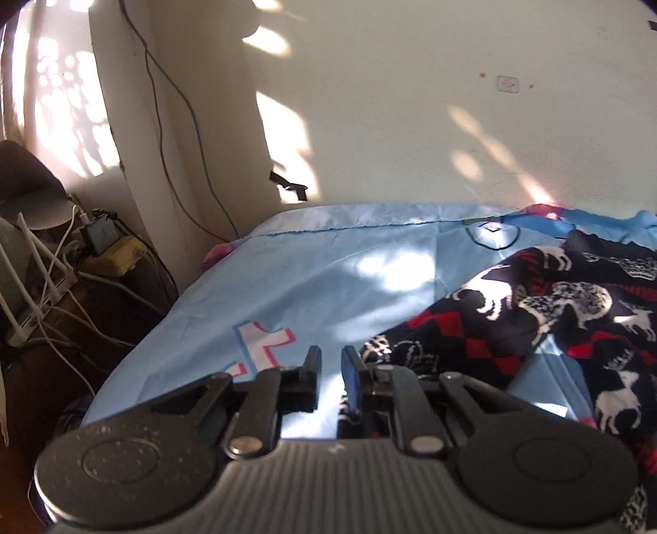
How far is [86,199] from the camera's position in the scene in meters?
0.413

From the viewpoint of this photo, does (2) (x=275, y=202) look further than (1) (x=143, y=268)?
Yes

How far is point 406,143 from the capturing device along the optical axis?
1.377ft

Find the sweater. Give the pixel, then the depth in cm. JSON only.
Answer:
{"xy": [554, 321], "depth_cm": 20.5}

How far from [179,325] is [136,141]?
331mm

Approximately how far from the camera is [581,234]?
1.028 ft

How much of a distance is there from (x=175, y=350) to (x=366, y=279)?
0.708 feet

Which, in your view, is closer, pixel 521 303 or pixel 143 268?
pixel 521 303

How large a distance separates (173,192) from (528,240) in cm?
57.9

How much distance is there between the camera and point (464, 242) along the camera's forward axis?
0.361 m

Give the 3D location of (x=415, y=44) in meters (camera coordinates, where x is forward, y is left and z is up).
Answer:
(0.319, -0.110, 0.329)

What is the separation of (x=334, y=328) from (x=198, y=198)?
1.381ft

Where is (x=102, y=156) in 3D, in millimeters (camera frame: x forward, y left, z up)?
(363, 383, 208)

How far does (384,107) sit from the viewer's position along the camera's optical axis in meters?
0.392

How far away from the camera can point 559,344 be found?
0.203 meters

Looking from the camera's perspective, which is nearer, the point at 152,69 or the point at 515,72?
the point at 515,72

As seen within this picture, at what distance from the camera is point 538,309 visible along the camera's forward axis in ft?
0.697

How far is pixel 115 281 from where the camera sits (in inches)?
15.93
